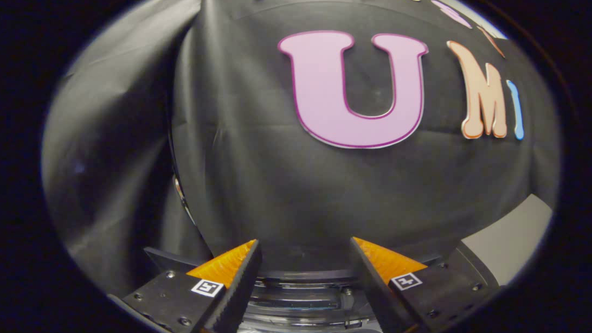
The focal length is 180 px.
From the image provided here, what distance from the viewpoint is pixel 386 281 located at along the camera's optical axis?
7.0 centimetres

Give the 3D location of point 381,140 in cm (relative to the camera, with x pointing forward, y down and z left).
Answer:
(34.3, -6.4, -18.0)

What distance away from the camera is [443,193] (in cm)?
34.7

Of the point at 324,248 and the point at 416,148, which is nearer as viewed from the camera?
the point at 416,148

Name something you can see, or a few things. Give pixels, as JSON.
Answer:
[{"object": "washing machine", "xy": [301, 304]}]

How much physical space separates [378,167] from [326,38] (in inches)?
13.53

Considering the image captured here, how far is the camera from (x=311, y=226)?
16.63 inches

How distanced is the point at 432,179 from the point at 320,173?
285mm

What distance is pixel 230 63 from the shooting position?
302 mm

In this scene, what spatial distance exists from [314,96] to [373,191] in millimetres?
274

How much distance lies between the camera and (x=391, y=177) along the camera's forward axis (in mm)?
363

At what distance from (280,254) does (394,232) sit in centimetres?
32.4

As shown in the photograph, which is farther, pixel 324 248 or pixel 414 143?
pixel 324 248

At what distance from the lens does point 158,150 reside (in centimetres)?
27.3

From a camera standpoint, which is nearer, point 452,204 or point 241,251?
point 241,251

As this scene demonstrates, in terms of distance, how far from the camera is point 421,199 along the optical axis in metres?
0.36

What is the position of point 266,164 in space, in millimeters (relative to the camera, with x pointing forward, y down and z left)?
(390, -5, 66)

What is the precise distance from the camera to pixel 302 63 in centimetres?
30.6
